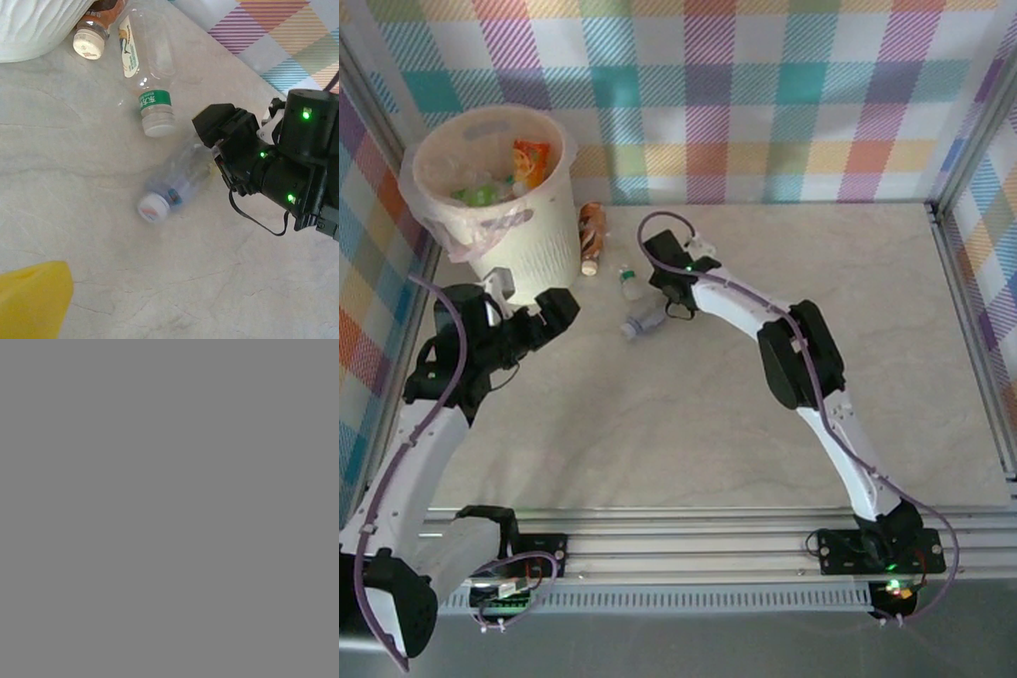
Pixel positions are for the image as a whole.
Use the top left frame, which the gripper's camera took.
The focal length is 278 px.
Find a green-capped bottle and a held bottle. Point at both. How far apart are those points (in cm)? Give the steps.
Green-capped bottle: at (149, 92), depth ≈ 33.7 cm
Held bottle: at (171, 186), depth ≈ 33.1 cm
Difference across the image ≈ 11.7 cm
Depth difference = 33.7 - 33.1 = 0.6 cm
Total distance = sqrt(difference across the image^2 + depth difference^2) = sqrt(11.7^2 + 0.6^2) = 11.7 cm
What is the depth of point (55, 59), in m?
0.31
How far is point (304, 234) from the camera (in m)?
0.60
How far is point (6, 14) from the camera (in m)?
0.21
